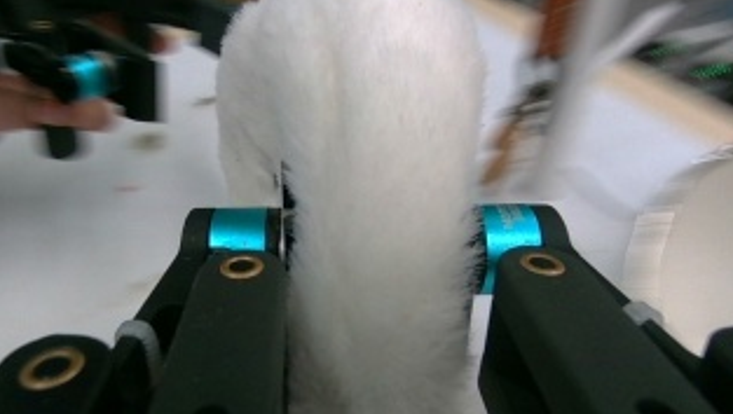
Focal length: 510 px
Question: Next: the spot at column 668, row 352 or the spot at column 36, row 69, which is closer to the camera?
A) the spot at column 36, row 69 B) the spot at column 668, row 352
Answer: B)

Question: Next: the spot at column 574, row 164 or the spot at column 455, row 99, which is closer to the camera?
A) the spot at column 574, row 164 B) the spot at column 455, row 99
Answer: B)

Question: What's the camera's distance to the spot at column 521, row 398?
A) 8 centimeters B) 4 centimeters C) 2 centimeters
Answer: A)

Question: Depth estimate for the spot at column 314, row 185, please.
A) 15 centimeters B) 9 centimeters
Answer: B)

